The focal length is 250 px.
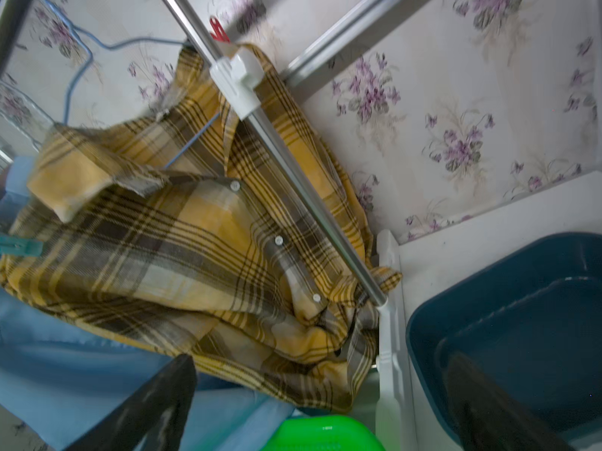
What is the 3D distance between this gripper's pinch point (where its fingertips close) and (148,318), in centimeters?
23.4

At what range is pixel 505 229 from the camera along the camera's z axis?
0.41 meters

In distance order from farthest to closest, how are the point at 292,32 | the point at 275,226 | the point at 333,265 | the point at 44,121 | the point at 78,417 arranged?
1. the point at 44,121
2. the point at 292,32
3. the point at 333,265
4. the point at 275,226
5. the point at 78,417

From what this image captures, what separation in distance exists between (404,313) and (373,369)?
0.360 feet

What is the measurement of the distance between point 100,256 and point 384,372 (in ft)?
1.11

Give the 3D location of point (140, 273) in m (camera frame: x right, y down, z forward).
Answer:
(-0.158, 0.044, 0.262)

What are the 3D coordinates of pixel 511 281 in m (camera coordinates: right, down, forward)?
(0.280, 0.070, 0.318)

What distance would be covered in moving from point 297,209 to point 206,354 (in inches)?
8.08

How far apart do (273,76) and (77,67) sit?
0.46 metres

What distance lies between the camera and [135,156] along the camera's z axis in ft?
0.90

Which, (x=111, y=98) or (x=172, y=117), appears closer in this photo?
(x=172, y=117)

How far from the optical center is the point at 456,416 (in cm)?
7.8

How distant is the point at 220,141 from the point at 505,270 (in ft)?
1.33

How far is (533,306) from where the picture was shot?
11.77 inches

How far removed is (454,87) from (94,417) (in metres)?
0.63

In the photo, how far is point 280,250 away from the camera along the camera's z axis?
37.3 cm

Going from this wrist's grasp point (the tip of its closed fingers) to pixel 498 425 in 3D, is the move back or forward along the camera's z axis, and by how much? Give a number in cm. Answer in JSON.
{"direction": "back", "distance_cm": 3.4}

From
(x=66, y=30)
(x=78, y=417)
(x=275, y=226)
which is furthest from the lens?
(x=66, y=30)

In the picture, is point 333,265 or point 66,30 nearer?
point 333,265

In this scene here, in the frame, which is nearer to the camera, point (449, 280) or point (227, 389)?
point (227, 389)

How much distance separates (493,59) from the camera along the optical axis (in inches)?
15.12

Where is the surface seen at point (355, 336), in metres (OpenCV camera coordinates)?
(0.079, 0.147, 0.357)

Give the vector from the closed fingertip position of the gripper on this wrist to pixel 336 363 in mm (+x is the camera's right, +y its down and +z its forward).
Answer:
(48, 145, 287)

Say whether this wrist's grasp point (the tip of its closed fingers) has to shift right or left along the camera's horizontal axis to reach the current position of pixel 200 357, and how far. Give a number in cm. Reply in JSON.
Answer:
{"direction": "left", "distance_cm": 10.8}

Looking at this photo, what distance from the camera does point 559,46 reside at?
0.35m

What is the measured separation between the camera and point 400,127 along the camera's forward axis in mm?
472

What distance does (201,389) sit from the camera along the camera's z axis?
1.012 ft
